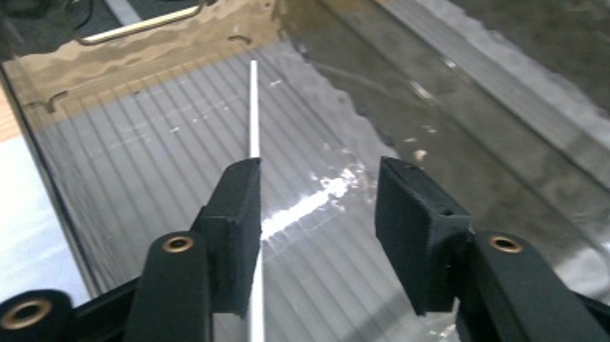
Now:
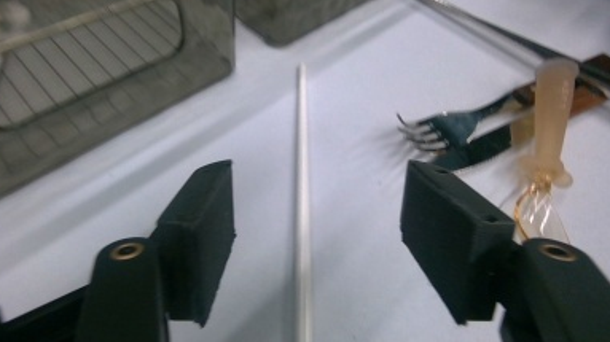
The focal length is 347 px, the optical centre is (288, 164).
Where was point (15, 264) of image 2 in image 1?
out of view
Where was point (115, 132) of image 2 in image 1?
out of view
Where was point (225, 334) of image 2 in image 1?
out of view
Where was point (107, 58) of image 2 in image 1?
[355, 279]
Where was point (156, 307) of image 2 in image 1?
on the gripper
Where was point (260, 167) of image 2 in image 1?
out of view
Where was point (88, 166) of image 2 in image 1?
out of view
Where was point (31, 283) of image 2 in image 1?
out of view
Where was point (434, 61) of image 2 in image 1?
out of view
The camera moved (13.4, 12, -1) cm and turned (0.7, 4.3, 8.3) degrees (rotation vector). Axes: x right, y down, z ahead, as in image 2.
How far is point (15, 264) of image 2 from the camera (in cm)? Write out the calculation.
In image 1: out of view, so can't triangulate
Depth: about 13.3 cm
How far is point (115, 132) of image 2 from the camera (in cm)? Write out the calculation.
In image 1: out of view, so can't triangulate
Depth: about 16.8 cm
